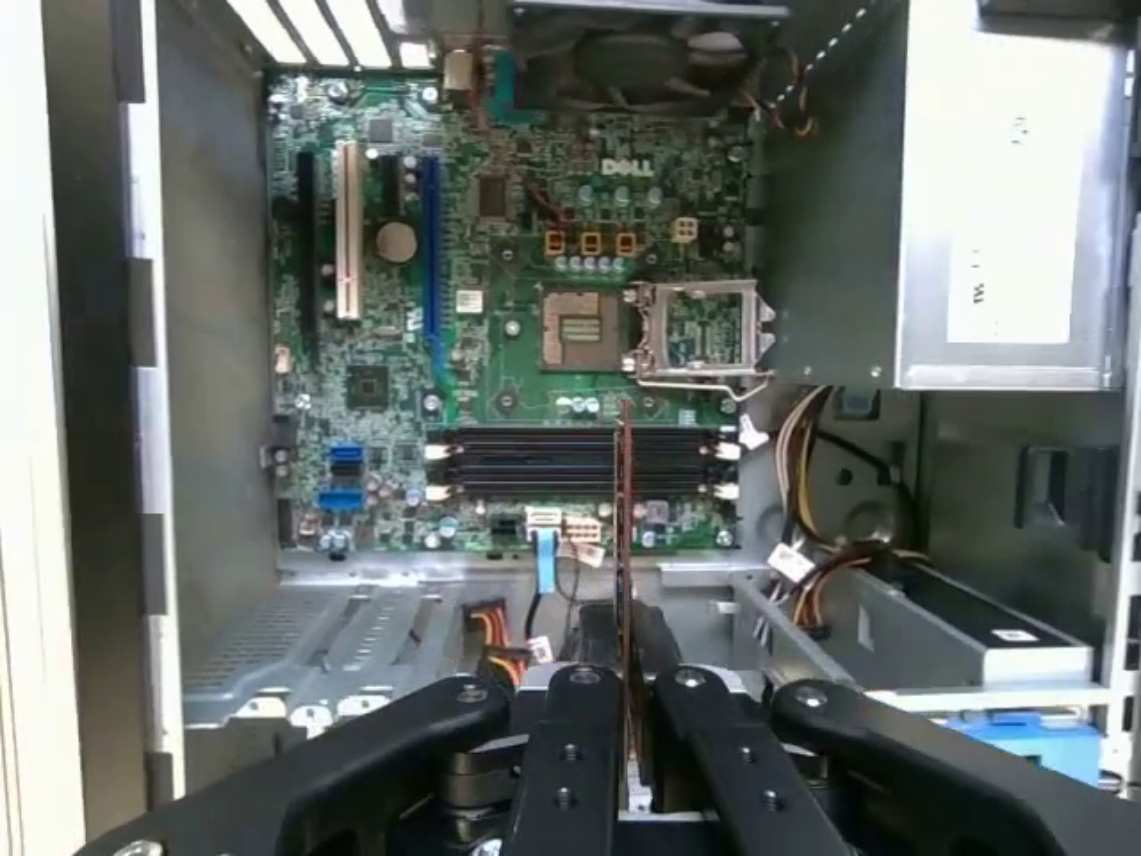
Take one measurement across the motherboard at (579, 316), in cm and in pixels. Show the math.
True size ≈ 24.4 cm
Endpoints: (274, 315), (759, 318)
Size in pixels = sqrt((759 - 274)^2 + (318 - 315)^2) = 485 px
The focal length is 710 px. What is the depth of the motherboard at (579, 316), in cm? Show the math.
Distance from the camera = focal length * true size / size in pixels = 710 * 24.4 / 485 = 35.7 cm
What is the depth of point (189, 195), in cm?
27.7
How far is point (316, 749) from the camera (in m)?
0.093
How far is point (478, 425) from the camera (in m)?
0.369
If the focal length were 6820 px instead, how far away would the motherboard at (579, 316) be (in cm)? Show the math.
Distance from the camera = focal length * true size / size in pixels = 6820 * 24.4 / 485 = 343.1 cm
